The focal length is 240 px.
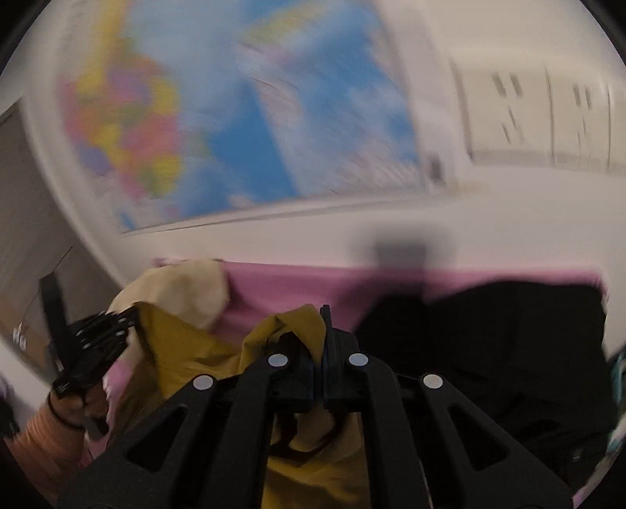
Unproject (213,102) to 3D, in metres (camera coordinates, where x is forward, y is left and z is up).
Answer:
(0.200, 0.108, 0.158)

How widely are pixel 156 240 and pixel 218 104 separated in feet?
1.34

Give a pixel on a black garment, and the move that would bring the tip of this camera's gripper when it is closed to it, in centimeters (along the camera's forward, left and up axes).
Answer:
(489, 341), offset (3.1, -14.9, -4.0)

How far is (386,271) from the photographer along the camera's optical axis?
0.936ft

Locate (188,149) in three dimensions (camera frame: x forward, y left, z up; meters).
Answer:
(0.255, 0.163, 0.132)

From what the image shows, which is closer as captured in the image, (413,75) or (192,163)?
(413,75)

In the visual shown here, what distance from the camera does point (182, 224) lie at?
14.97 inches

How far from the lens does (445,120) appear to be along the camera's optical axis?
0.489ft

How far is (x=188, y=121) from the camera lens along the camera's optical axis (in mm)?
224

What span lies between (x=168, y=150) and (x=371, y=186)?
0.27 meters

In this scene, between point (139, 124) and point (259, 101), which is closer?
point (259, 101)

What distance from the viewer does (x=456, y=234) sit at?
0.705ft

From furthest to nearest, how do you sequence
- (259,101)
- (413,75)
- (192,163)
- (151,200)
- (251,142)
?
(151,200) → (192,163) → (251,142) → (259,101) → (413,75)

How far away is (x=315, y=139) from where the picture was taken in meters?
0.20

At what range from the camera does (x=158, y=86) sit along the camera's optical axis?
193 millimetres

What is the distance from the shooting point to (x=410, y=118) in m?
0.16

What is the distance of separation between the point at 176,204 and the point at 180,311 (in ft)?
0.61

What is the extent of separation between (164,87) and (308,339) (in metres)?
0.31
